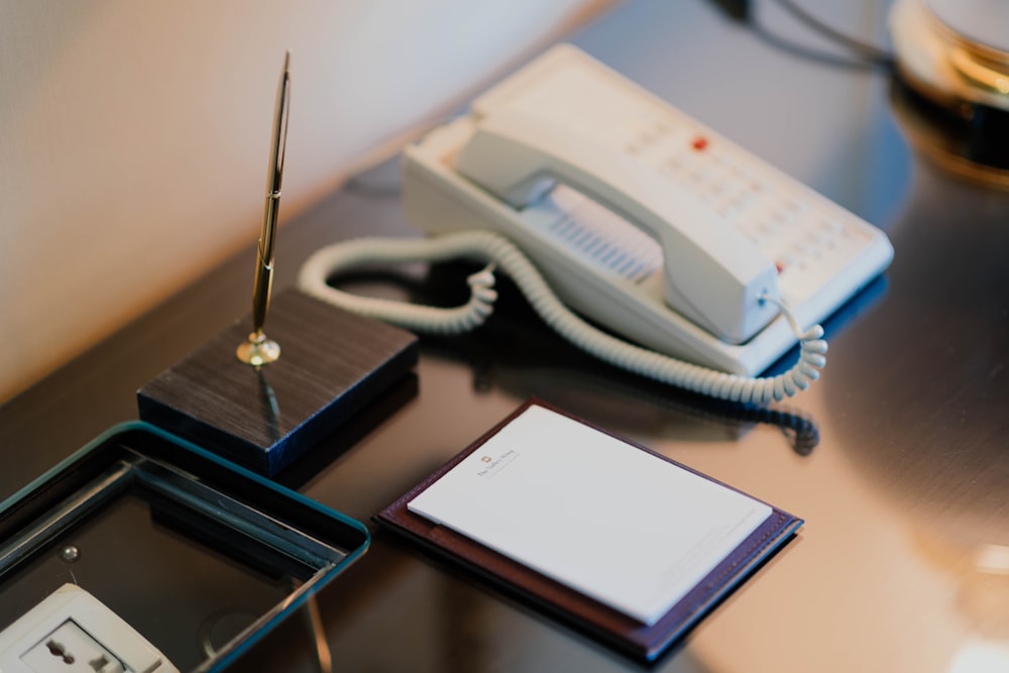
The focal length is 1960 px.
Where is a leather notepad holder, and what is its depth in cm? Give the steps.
Location: (575, 600)
Edge pixels: (375, 519), (730, 591)
Apparent span = √((730 − 375)² + (591 − 519)²) = 362 px
True span ≈ 15.2 cm
Depth = focal length × true span / apparent span = 1960 × 15.2 / 362 = 82.3 cm
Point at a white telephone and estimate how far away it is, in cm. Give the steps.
Location: (627, 230)
Edge pixels: (405, 161), (849, 295)
Apparent span = √((849 − 405)² + (295 − 161)²) = 464 px
True span ≈ 23.0 cm
Depth = focal length × true span / apparent span = 1960 × 23.0 / 464 = 97.2 cm
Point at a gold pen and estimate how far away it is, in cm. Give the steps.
Location: (266, 236)
Edge pixels: (254, 366), (288, 51)
Apparent span = √((288 − 254)² + (366 − 51)²) = 317 px
True span ≈ 14.2 cm
Depth = focal length × true span / apparent span = 1960 × 14.2 / 317 = 87.8 cm
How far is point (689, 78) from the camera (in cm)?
116.5
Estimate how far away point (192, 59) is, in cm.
96.3
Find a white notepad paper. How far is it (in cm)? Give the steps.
Location: (592, 511)
Edge pixels: (441, 477), (735, 547)
Apparent span = √((735 − 441)² + (547 − 477)²) = 302 px
True span ≈ 13.1 cm
Depth = focal length × true span / apparent span = 1960 × 13.1 / 302 = 85.0 cm
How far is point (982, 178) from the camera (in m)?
1.071
